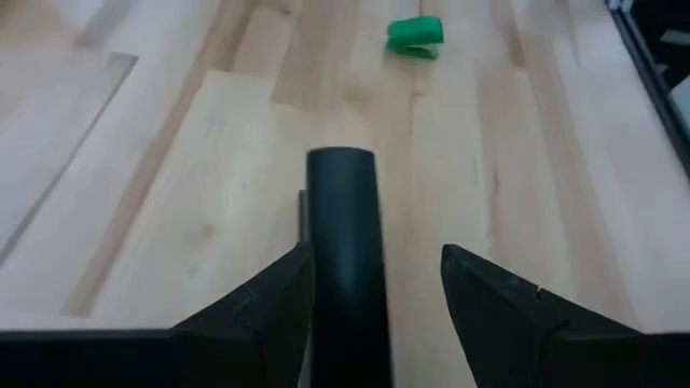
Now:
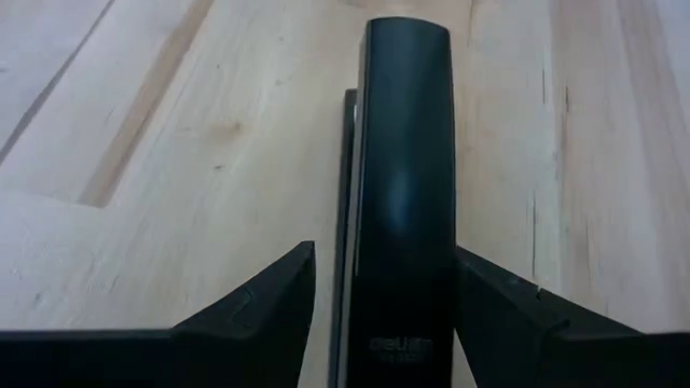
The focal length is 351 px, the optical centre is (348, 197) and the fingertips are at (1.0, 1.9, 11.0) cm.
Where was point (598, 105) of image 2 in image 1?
[523, 183]
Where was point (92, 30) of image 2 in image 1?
[77, 150]
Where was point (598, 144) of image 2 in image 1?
[525, 218]
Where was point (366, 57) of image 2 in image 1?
[308, 174]
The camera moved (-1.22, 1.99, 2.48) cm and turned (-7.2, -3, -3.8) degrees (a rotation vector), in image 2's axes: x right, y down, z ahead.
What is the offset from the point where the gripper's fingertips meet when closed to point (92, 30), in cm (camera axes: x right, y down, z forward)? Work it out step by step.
Same point in image 1: (77, 150)
Lens distortion: small
With the camera's turn undone = (77, 150) rotated by (7.2, 3, 3.8) degrees = (103, 90)
Parallax in y = 90 − 30 = 60 px
Pixels from centre = 90 − 197 = -107 px
Depth = (focal length × move down − pixels from centre × move ahead) ÷ parallax = (351 × 1.99 − (-107) × 2.48) ÷ 60 = (698.49 − (-265.36)) ÷ 60 = 963.85 ÷ 60 = 16.1 cm
Right of the camera ≈ -11.9 cm
Down from the camera ≈ -7.8 cm
Offset = (right, down, depth) − fingertips = (-11.9, -7.8, 16.1) − (1.0, 1.9, 11.0) = (-12.9, -9.7, 5.1) cm
Between the fingers? no
